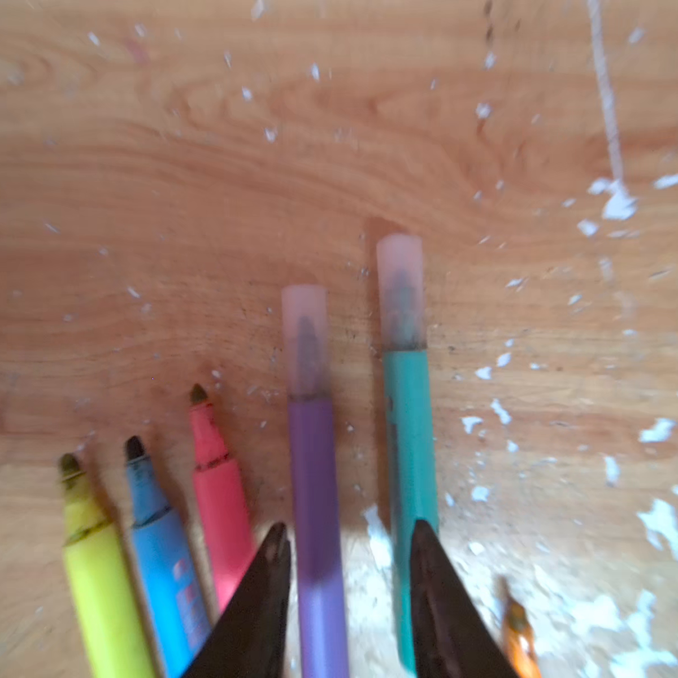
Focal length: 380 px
Which vertical direction in the image takes the gripper away from the yellow pen at pixel (104, 601), down or up? Answer: up
Tell me whether the yellow pen at pixel (104, 601) is left or right of the teal-green pen at pixel (409, 427) in the image. Answer: left
quick one: does the yellow pen at pixel (104, 601) move right or left to get to the purple pen at pixel (322, 622)? Answer: right
Which direction on screen, down or up, brings the teal-green pen at pixel (409, 427) to the purple pen at pixel (322, 622)? Answer: down
